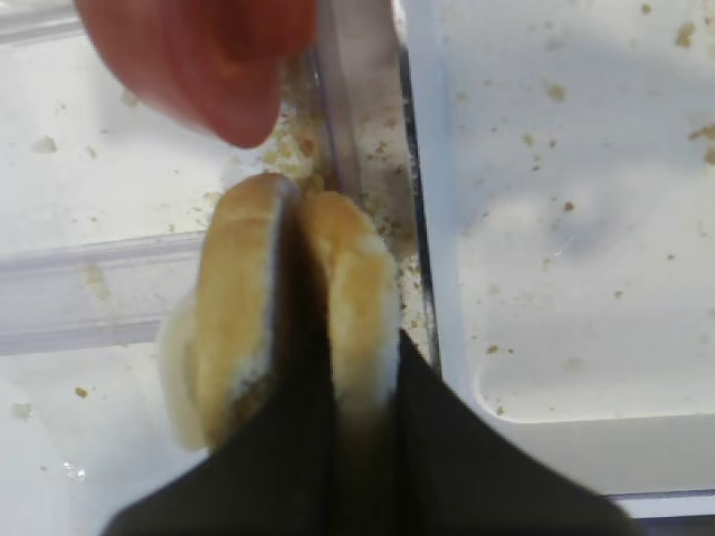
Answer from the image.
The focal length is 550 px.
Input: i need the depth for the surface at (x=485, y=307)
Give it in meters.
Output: about 0.178 m
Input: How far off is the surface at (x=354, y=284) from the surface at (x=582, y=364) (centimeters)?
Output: about 12.3 cm
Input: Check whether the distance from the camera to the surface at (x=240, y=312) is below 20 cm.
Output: yes
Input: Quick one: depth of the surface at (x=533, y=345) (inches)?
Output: about 7.2 in
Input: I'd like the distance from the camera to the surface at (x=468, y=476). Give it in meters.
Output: about 0.064 m
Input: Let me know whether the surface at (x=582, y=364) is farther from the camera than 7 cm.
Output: yes
